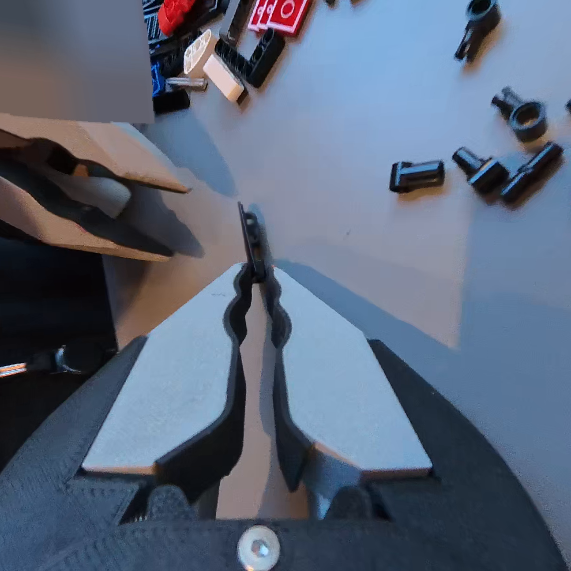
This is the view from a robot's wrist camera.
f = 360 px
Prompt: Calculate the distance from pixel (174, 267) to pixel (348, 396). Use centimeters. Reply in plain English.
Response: Between pixel (174, 267) and pixel (348, 396), the distance is 15.3 cm.

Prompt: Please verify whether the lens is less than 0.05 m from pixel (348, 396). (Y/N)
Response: N.

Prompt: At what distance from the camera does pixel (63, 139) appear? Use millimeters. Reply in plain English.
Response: Measured from the camera, pixel (63, 139) is 136 mm away.

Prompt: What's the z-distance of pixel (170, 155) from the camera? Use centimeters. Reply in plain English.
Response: The range from the camera to pixel (170, 155) is 22.0 cm.

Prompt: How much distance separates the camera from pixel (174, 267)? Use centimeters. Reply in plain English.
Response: The depth of pixel (174, 267) is 20.5 cm.

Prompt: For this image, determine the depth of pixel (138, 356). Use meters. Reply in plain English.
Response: The camera is separated from pixel (138, 356) by 0.085 m.

